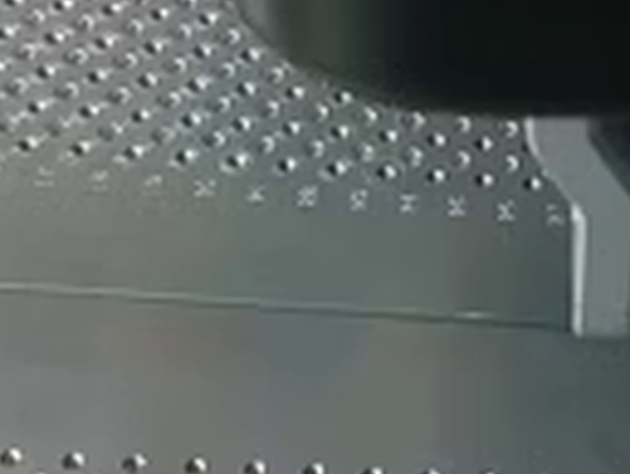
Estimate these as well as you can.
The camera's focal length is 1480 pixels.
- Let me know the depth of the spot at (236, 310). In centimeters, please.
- About 55.7 cm
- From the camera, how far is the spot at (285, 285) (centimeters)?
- About 56.4 cm
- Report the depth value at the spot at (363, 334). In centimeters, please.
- About 55.1 cm
